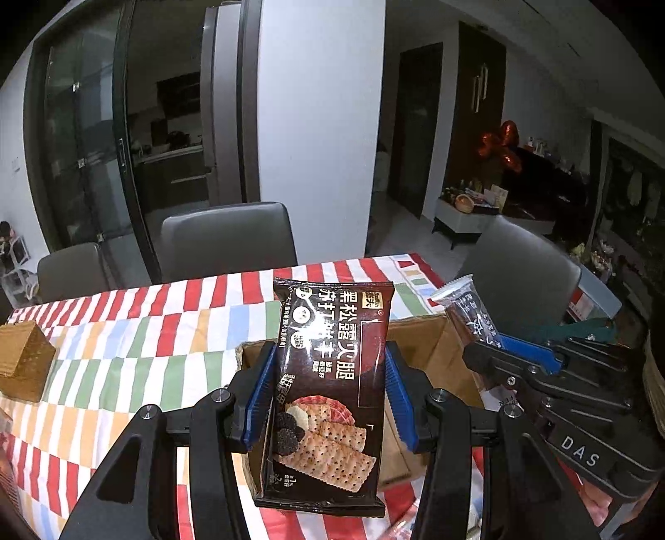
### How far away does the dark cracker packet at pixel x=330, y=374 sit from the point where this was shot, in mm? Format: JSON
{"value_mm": 104}

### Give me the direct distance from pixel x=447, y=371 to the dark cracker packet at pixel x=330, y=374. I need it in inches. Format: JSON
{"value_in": 9.2}

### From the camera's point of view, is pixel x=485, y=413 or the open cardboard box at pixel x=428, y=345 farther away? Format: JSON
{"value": "open cardboard box at pixel x=428, y=345"}

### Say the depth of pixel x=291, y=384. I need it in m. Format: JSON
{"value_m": 0.102}

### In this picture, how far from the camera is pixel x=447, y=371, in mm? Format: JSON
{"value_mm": 275}

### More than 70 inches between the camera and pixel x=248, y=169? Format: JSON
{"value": false}

